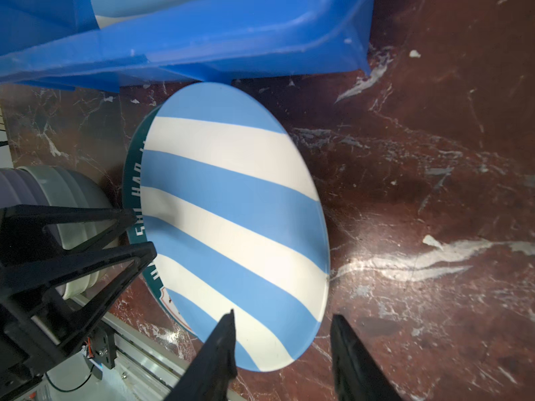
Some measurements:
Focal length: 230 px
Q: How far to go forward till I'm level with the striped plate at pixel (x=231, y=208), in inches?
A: 3.1 in.
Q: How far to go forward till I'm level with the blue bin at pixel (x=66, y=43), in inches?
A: 2.7 in.
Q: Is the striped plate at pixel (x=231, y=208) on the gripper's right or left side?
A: Left.
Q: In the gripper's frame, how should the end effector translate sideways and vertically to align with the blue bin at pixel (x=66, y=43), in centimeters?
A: Left: 10.2 cm, up: 10.0 cm.
